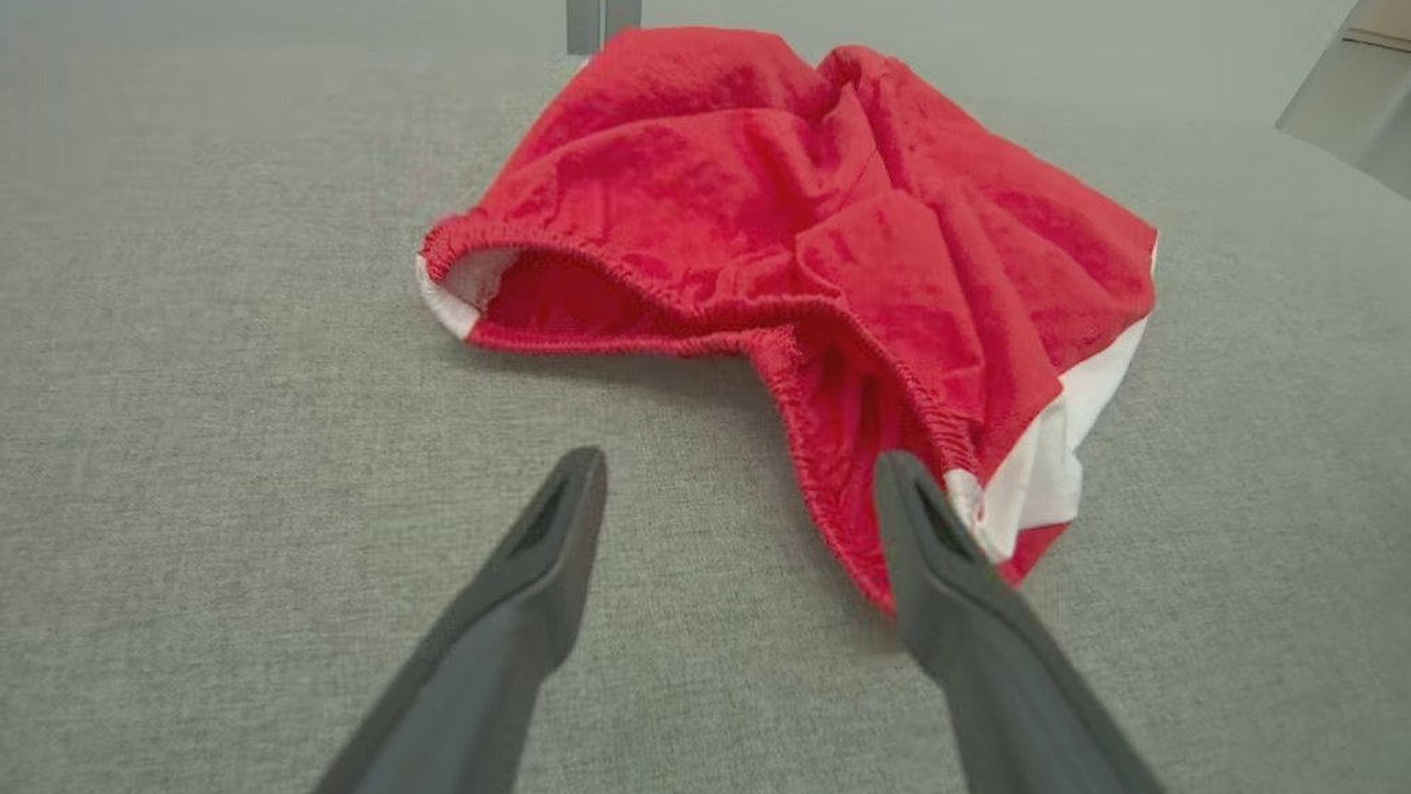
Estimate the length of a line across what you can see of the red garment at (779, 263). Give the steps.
Real size: about 20.8 cm
Edges: (544, 113), (1074, 451)
Apparent size = sqrt((1074 - 544)^2 + (451 - 113)^2) = 629 px
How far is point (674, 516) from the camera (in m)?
0.186
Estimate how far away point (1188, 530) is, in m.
0.213
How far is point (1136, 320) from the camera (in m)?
0.248
